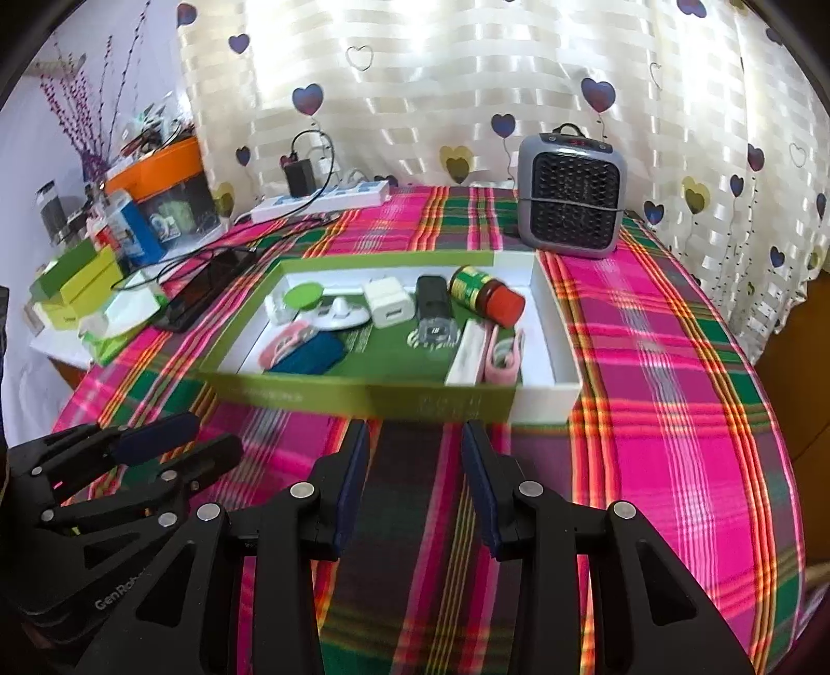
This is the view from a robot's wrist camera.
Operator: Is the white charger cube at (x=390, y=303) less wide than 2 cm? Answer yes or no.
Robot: No
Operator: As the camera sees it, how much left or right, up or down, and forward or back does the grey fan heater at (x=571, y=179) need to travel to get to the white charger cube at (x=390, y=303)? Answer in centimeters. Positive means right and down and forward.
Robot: -17.2, 13.1, -1.6
